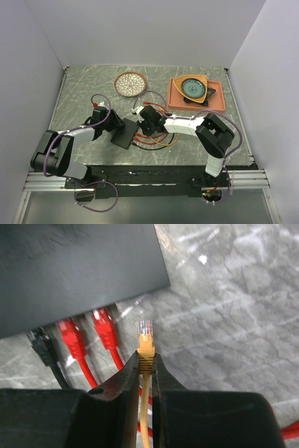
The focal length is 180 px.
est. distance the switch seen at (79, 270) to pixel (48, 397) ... 10.7 cm.
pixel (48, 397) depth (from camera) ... 3.3 cm.
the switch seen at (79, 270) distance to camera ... 12.0 cm.
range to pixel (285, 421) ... 16.7 cm.
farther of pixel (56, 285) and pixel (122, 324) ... Pixel (122, 324).
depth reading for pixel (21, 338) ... 16.6 cm.
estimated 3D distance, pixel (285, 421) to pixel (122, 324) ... 17.2 cm.
